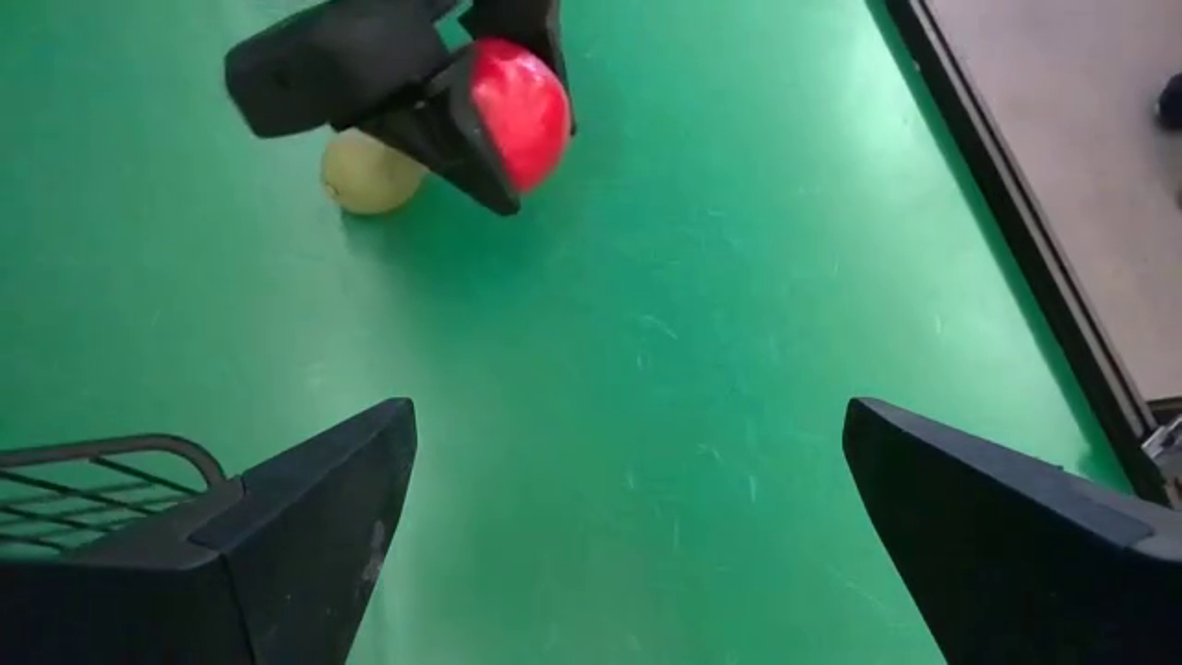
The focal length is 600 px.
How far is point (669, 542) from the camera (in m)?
0.32
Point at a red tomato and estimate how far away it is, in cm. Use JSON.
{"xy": [519, 93], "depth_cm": 24.9}
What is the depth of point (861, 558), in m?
0.33
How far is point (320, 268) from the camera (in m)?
0.33
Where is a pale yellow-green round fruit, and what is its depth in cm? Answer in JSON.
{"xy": [372, 178], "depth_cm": 30.7}
